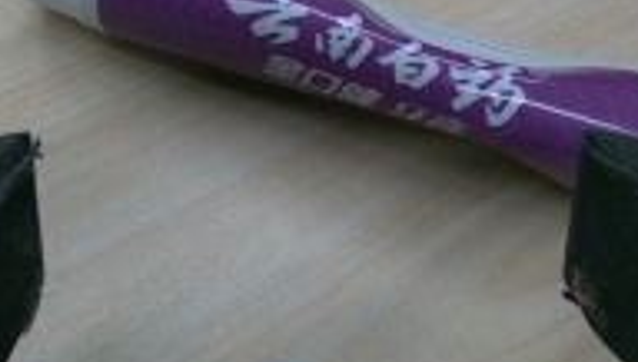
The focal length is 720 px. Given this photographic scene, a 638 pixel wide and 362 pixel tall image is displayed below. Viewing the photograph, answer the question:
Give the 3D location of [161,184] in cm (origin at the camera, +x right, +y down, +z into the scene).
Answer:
(-3.0, 0.1, 13.6)

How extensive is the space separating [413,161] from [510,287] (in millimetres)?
30

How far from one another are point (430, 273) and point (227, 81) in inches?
2.23

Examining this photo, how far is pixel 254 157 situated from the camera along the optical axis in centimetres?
14.3

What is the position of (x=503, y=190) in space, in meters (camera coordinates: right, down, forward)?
(0.036, 0.002, 0.149)

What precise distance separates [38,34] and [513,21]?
10.8 centimetres

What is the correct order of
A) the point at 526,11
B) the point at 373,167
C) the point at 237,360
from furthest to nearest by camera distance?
the point at 526,11
the point at 373,167
the point at 237,360

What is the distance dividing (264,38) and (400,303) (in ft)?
0.176

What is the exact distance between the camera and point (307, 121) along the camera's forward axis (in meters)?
0.149

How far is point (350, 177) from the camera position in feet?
0.474

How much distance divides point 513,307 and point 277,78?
60 millimetres

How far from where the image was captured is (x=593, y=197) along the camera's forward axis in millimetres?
92

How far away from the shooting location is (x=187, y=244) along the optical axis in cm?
13.1

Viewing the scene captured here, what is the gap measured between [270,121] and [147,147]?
26mm

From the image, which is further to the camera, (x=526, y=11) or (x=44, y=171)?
(x=526, y=11)

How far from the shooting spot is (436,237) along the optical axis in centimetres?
14.1

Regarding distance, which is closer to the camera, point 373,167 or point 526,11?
point 373,167

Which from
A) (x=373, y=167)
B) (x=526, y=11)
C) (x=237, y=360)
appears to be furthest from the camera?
(x=526, y=11)

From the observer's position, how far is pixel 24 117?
0.450 feet

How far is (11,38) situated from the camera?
0.146 m

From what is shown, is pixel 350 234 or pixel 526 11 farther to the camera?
pixel 526 11

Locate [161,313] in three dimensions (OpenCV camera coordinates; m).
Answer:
(-0.027, 0.023, 0.124)

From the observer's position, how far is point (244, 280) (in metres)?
0.130
